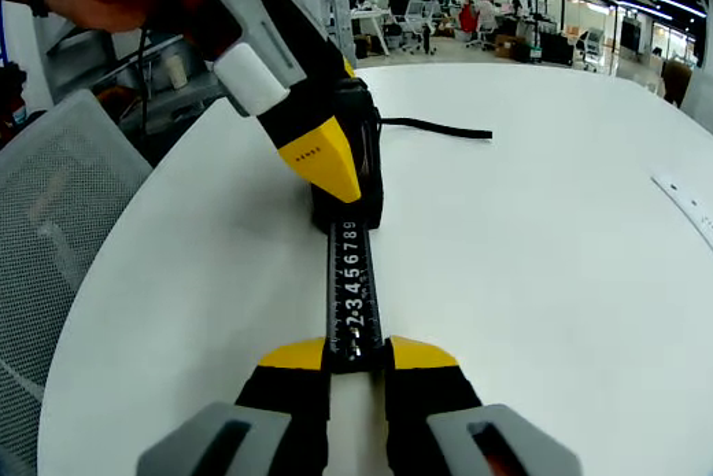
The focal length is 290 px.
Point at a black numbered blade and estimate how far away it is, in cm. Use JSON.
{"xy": [354, 342], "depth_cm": 11.3}
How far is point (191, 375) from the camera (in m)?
0.116
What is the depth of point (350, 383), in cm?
11.3
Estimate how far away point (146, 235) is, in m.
0.208
